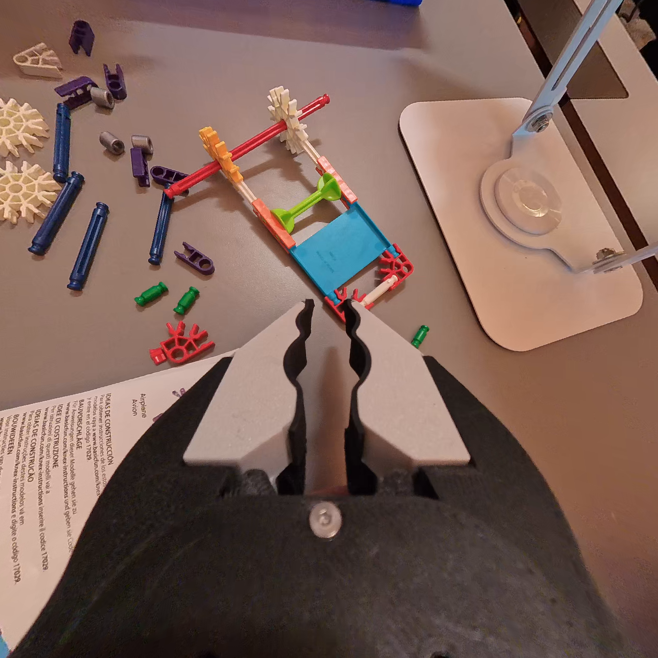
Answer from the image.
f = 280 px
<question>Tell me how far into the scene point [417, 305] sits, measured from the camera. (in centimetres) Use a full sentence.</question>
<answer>From the lens, point [417, 305] is about 19.6 centimetres away.</answer>
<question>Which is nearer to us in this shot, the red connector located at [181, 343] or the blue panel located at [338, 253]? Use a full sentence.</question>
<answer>Of the red connector located at [181, 343] and the blue panel located at [338, 253], the camera is closer to the red connector.</answer>
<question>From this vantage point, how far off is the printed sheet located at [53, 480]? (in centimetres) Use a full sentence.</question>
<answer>Along the camera's viewing axis, the printed sheet located at [53, 480] is 11.7 centimetres out.</answer>
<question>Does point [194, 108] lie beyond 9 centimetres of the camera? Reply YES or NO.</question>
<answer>YES</answer>
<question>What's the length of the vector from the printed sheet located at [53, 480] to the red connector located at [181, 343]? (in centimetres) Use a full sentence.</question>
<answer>The estimated distance from the red connector located at [181, 343] to the printed sheet located at [53, 480] is 7.7 centimetres.</answer>
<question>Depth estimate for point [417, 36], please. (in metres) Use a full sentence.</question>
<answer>Point [417, 36] has a depth from the camera of 0.268 metres.</answer>
